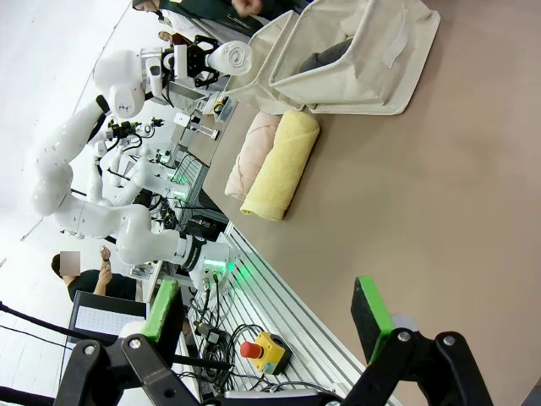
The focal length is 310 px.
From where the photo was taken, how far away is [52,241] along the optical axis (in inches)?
153.20

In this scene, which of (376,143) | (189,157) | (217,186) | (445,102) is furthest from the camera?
(189,157)

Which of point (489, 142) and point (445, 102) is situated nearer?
point (489, 142)

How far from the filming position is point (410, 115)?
0.399m

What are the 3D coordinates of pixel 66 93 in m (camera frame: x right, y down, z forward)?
(-3.400, -1.900, 4.028)

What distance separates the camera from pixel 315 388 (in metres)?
0.539

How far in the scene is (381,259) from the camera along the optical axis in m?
0.367

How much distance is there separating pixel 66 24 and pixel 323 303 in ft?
19.137

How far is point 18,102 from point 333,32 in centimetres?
548.2

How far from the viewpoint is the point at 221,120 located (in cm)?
211.3

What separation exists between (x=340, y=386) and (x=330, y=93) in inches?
20.33

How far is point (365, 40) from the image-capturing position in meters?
0.350

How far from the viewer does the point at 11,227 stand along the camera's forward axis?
3.638m

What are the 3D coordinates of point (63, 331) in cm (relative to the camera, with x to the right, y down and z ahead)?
(-49.8, 29.4, 57.4)

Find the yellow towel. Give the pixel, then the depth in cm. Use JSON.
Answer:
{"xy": [279, 165], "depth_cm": 55.7}

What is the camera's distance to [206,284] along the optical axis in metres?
1.029

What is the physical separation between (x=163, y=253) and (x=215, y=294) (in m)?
0.237
